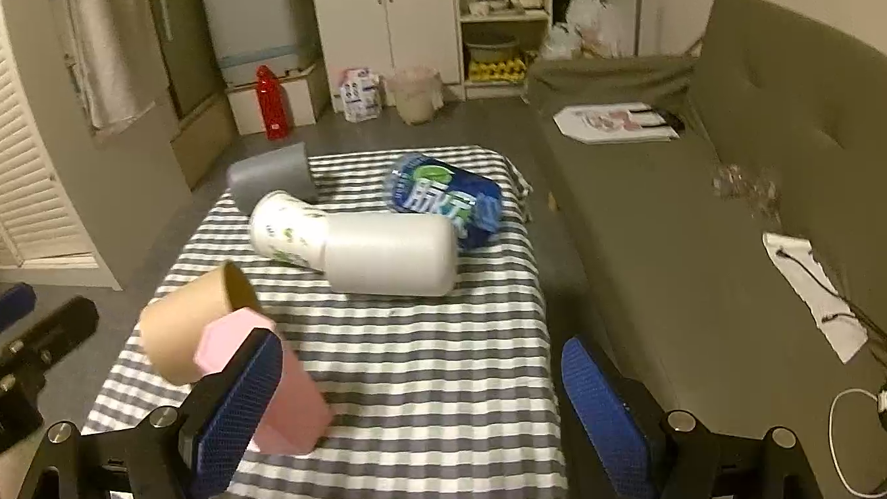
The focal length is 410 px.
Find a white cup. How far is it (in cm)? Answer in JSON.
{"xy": [290, 229], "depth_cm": 36.0}
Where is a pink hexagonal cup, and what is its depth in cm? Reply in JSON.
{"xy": [297, 416], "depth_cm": 22.5}
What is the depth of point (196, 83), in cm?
169.2
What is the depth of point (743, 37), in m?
0.72
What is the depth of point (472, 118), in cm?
188.4
